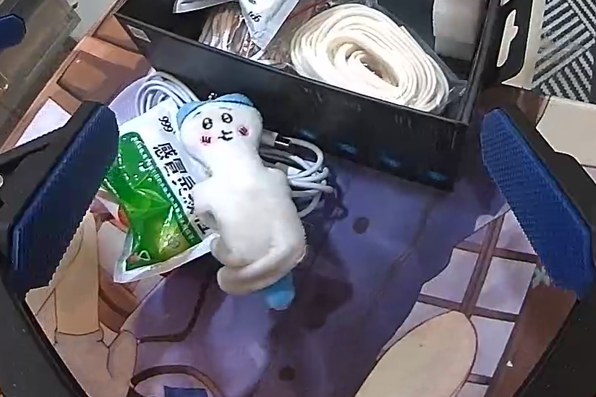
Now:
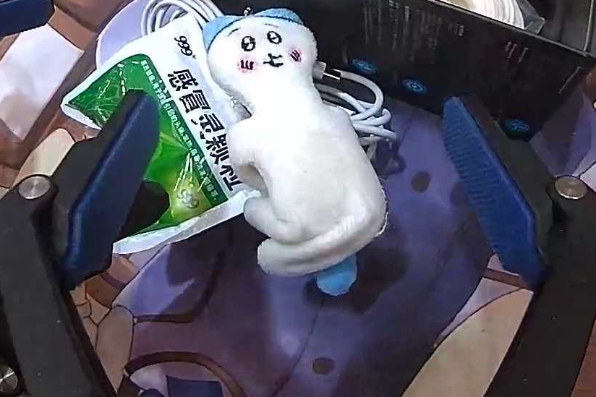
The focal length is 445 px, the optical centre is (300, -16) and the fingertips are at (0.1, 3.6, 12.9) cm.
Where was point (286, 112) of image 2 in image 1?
[232, 173]
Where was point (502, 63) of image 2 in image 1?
[399, 130]
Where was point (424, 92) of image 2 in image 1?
[356, 152]
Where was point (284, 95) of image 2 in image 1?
[232, 160]
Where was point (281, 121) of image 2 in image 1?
[228, 180]
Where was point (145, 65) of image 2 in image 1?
[136, 141]
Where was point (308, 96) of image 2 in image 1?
[250, 161]
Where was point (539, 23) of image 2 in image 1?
[462, 87]
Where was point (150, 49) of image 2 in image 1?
[140, 128]
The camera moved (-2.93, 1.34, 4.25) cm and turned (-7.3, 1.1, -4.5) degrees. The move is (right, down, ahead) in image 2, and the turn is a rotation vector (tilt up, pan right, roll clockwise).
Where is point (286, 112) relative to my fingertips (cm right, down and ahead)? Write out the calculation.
Match in image 1: (232, 173)
Lens distortion: too large to triangulate
Depth by eye ≈ 11.8 cm
Right of the camera = (x − centre x) × depth ÷ focal length = (286 − 300) × 11.8 ÷ 445 = -0.4 cm
Down from the camera = (y − centre y) × depth ÷ focal length = (112 − (-16)) × 11.8 ÷ 445 = 3.4 cm
Offset = (right, down, depth) − fingertips = (-0.4, 3.4, 11.8) − (0.1, 3.6, 12.9) = (-0.5, -0.2, -1.1) cm
Is that point where the fingertips would close? yes
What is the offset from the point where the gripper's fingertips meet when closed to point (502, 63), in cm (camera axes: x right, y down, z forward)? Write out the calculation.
Match in image 1: (399, 130)
Lens distortion: too large to triangulate
Depth by eye ≈ 12.0 cm
Right of the camera ≈ 5.9 cm
Down from the camera ≈ 2.3 cm
Offset = (right, down, depth) − fingertips = (5.9, 2.3, 12.0) − (0.1, 3.6, 12.9) = (5.8, -1.3, -0.9) cm
Is that point where the fingertips would close? no
